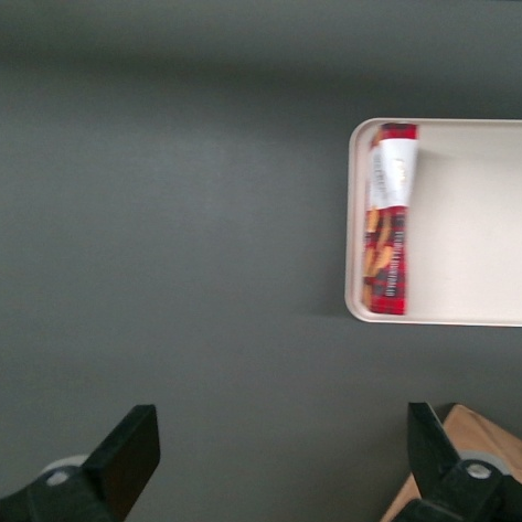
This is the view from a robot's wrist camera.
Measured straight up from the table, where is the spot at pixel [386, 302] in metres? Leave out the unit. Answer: 0.103
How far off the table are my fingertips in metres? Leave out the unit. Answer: 0.418
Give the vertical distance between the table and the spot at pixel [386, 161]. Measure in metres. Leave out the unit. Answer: 0.105
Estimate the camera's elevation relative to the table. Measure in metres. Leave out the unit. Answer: 0.576
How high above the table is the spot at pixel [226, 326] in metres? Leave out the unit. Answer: 0.000
